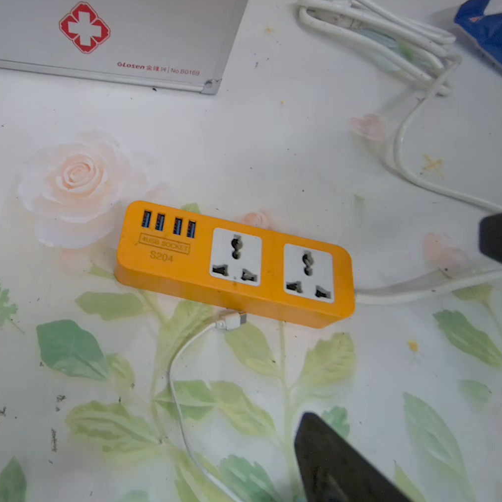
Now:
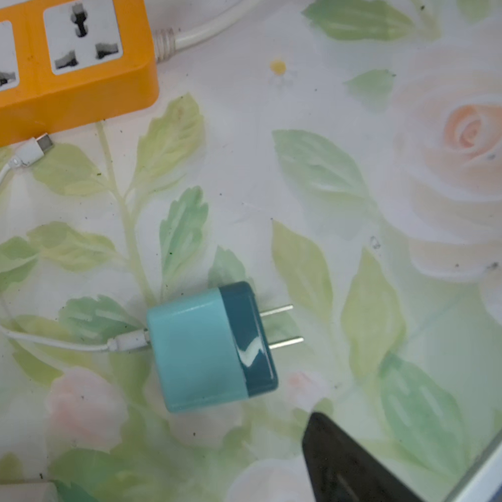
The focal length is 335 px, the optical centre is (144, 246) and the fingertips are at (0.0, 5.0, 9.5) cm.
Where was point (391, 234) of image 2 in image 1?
out of view
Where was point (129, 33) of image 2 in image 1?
[340, 290]
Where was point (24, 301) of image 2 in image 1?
[194, 437]
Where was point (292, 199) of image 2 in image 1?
[412, 452]
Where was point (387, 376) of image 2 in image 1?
out of view
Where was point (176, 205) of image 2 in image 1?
[326, 415]
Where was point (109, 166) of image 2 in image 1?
[282, 359]
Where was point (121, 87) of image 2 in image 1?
[321, 318]
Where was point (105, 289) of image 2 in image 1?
[260, 459]
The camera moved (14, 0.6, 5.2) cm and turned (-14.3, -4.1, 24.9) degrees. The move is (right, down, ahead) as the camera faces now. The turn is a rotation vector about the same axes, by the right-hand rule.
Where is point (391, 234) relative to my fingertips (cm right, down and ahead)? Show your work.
Match in image 1: out of view, so can't triangulate
Depth by eye ≈ 15.6 cm
Right of the camera = (x − centre x) × depth / focal length = (391 − 144) × 15.6 / 335 = 11.5 cm
Down from the camera = (y − centre y) × depth / focal length = (234 − 246) × 15.6 / 335 = -0.6 cm
Offset = (right, down, depth) − fingertips = (11.5, -0.6, 15.6) − (0.0, 5.0, 9.5) = (11.5, -5.6, 6.1) cm
Between the fingers? no
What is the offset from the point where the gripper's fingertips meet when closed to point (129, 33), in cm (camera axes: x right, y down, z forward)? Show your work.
Match in image 1: (340, 290)
Lens distortion: small
With the camera's turn undone = (340, 290) rotated by (14.3, 4.1, -24.9) degrees = (362, 109)
Parallax in x = 362 − 129 = 233 px
Pixels from centre = 362 − 144 = 218 px
Depth = (focal length × move right − pixels from centre × move ahead) / parallax = (335 × 14 − 218 × 5.2) / 233 = (4690 − 1133.6) / 233 = 3556.4 / 233 = 15.3 cm
Right of the camera ≈ -0.7 cm
Down from the camera ≈ -9.1 cm
Offset = (right, down, depth) − fingertips = (-0.7, -9.1, 15.3) − (0.0, 5.0, 9.5) = (-0.7, -14.1, 5.8) cm
Between the fingers? no
